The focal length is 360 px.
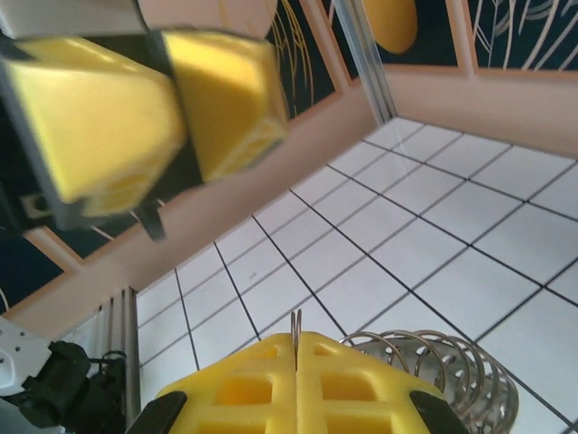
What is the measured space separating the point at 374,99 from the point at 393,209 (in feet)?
1.206

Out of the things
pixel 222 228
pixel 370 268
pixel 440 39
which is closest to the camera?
pixel 370 268

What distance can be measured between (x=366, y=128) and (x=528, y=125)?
1.252 ft

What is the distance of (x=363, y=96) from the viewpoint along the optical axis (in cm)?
84.7

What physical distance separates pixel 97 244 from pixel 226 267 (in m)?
0.286

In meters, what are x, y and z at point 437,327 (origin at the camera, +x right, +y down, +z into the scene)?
(0.168, 0.125, 0.403)

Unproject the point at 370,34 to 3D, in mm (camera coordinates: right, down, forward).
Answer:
(173, -388, 762)

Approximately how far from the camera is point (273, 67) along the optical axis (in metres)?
0.104

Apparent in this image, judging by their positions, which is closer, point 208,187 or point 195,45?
point 195,45

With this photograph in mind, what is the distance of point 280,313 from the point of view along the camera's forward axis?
530mm

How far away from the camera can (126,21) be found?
0.152 m

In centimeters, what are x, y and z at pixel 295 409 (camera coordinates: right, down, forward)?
(0.1, 3.2, 5.8)

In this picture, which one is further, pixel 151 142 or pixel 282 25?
pixel 282 25

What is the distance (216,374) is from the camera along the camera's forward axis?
0.070 m

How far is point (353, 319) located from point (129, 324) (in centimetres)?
45.3

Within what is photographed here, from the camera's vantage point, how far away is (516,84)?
1.752 feet

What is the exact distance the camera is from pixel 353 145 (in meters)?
0.822

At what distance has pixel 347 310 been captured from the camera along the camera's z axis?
0.477 m

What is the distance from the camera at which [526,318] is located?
0.366 m

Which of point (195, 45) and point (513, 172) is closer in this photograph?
point (195, 45)

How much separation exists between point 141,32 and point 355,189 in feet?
1.839

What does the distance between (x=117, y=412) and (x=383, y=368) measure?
1.865ft

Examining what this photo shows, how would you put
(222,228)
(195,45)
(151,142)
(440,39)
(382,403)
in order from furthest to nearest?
(222,228), (440,39), (195,45), (151,142), (382,403)
